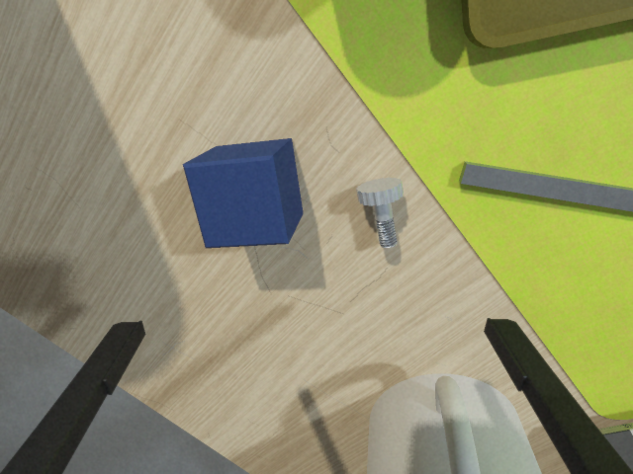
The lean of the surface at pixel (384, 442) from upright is 1°.
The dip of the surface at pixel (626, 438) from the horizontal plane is 45°.
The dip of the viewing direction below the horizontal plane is 64°.
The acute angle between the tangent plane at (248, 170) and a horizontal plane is 0°.
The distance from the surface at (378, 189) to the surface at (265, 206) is 4.7 cm.
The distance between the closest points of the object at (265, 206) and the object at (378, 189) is 2.7 cm.
